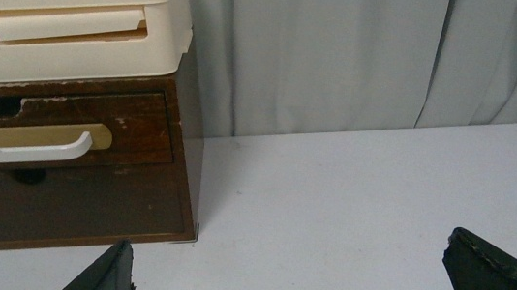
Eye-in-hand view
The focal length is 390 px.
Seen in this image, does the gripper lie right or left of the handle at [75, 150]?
Right
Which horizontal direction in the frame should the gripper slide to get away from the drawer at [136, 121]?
Right
